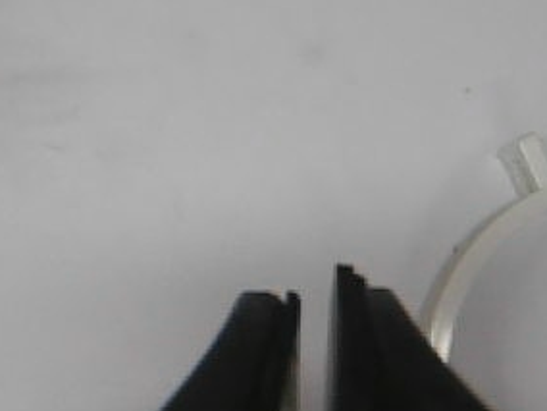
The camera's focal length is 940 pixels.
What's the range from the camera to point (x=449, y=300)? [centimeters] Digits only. 24.7
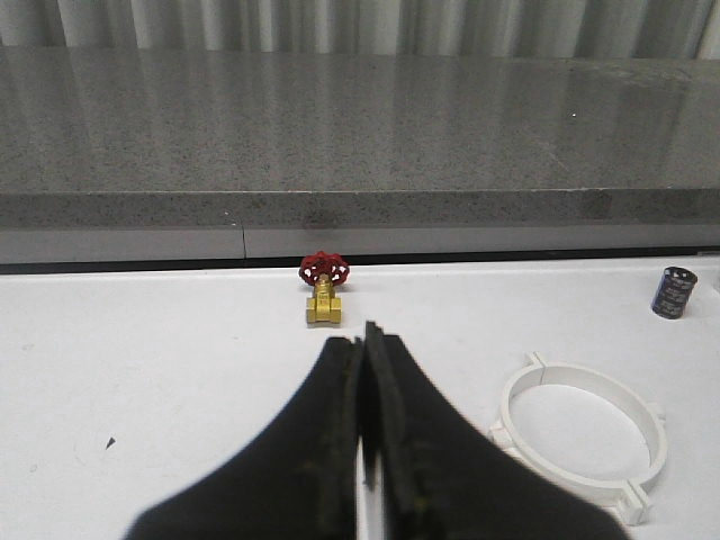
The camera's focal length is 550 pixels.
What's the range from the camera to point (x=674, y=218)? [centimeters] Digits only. 62.4
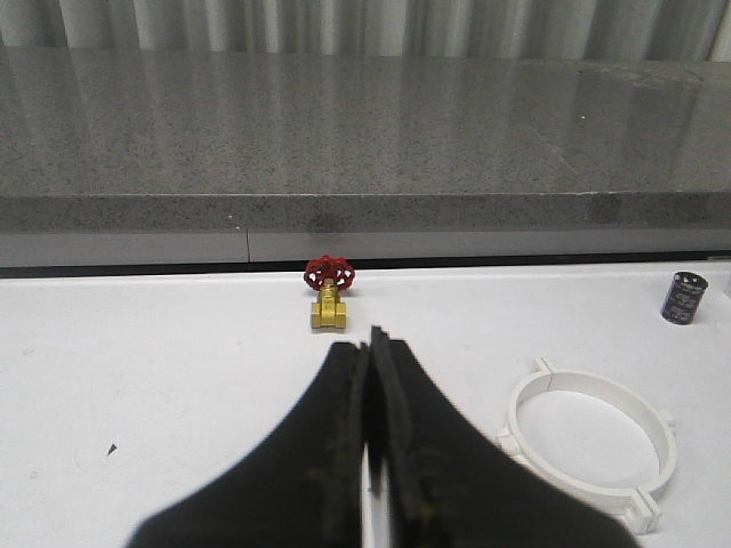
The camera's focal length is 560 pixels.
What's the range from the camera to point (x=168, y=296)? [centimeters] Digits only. 57.4
